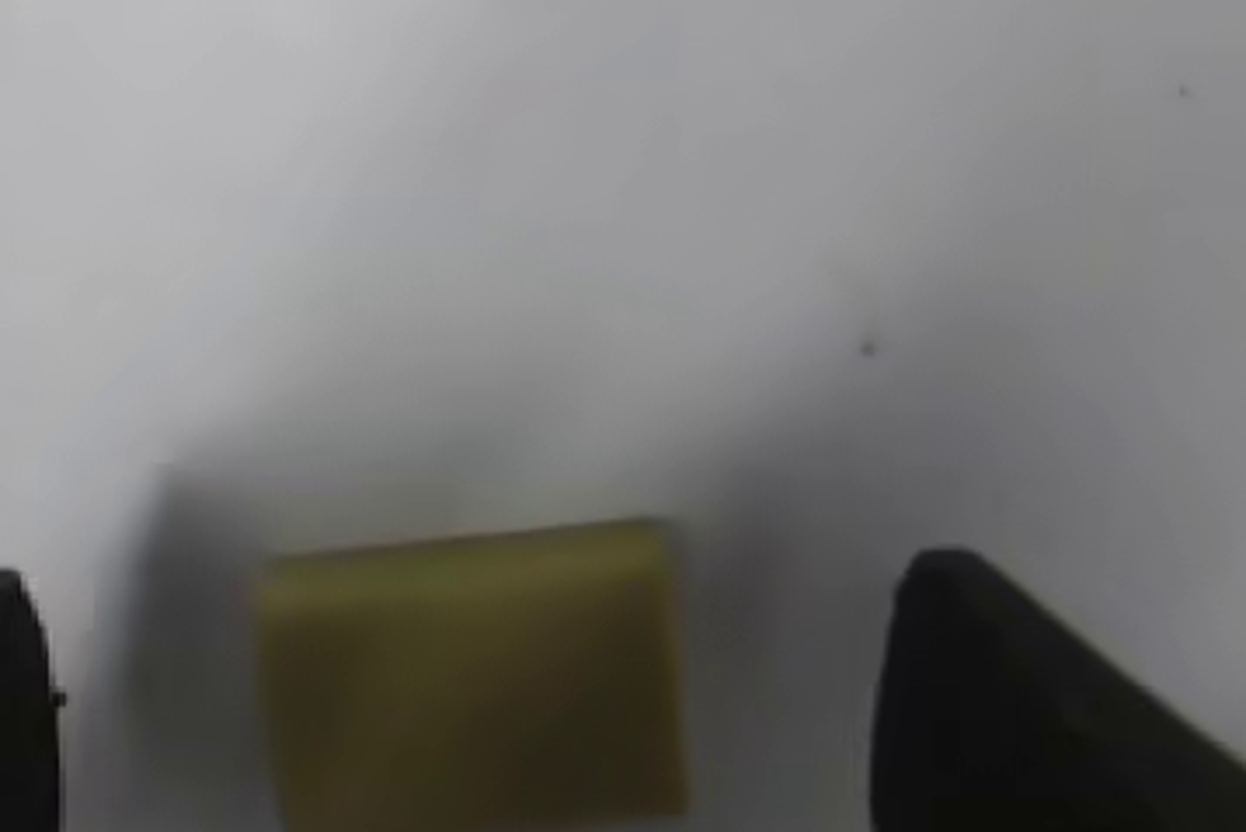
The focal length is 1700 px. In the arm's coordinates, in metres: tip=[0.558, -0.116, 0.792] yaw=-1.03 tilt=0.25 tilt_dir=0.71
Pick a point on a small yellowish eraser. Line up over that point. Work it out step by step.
Small yellowish eraser: at (468, 684)
Spot straight below the gripper: (476, 682)
Gap right in the picture ~ -0.001 m
Gap up in the picture ~ 0.001 m
Picture right, in the arm's axes = (cos(yaw), sin(yaw)) = (cos(-1.03), sin(-1.03)) = (0.515, -0.857)
Picture up, in the arm's axes = (-sin(yaw), cos(yaw)) = (0.857, 0.515)
Move = gap right * picture right + gap up * picture up = -0.001 * (0.515, -0.857) + 0.001 * (0.857, 0.515) = (0.000, 0.001) m
Target = tip + move = (0.558, -0.116) + (0.000, 0.001) = (0.558, -0.115) m
Distance to move = sqrt(0.000**2 + 0.001**2) = 0.001 m
Lined up before the move (within 0.02 m)? 0.001 < 0.02, so yes
